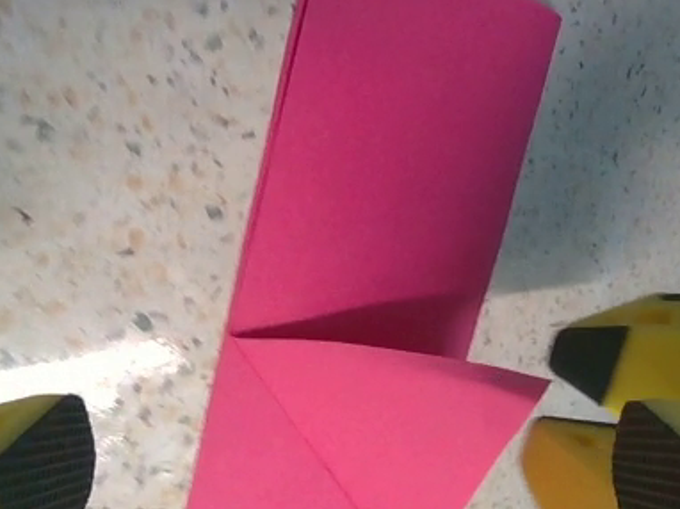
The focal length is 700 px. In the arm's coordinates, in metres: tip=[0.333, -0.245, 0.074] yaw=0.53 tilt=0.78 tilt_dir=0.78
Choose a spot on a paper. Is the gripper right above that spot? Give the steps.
Paper: at (355, 431)
Going straight down, the gripper lands at: (135, 282)
Gap right in the picture ≈ 0.059 m
Gap up in the picture ≈ -0.064 m
Picture right, in the arm's axes = (cos(yaw), sin(yaw)) = (cos(0.53), sin(0.53)) = (0.863, 0.506)
Picture up, in the arm's axes = (-sin(yaw), cos(yaw)) = (-0.506, 0.863)
Move = gap right · picture right + gap up · picture up = 0.059 · (0.863, 0.506) + (-0.064) · (-0.506, 0.863) = (0.083, -0.025) m
Goal = tip + move = (0.333, -0.245) + (0.083, -0.025) = (0.416, -0.270) m
Length of the move = √(0.083² + (-0.025)²) = 0.087 m
Lined up (within 0.02 m)? 0.087 ≥ 0.02, so no
